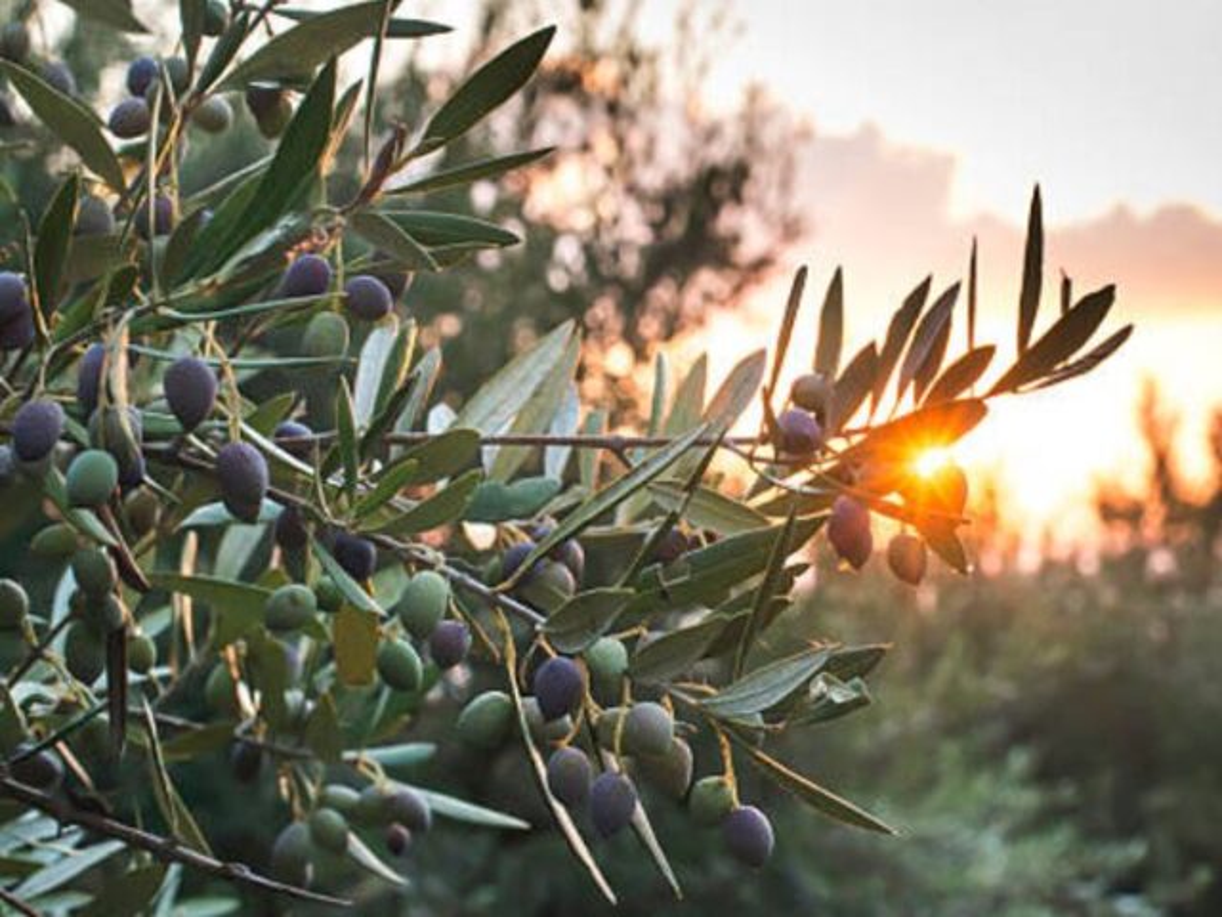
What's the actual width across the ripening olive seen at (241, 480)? around 1.2 centimetres
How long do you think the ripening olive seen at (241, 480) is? around 2.0 centimetres
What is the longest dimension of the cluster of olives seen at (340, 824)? around 5.7 centimetres
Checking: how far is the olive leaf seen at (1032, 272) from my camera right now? around 78.1 centimetres
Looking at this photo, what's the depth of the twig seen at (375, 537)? around 80.9 centimetres
